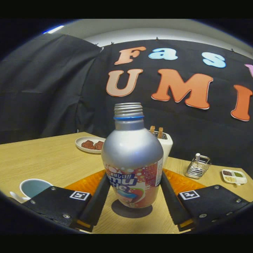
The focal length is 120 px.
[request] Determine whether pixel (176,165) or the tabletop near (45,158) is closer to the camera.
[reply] The tabletop near (45,158).
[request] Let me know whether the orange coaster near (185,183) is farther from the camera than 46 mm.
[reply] Yes.
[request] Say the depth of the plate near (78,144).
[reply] 563 mm.
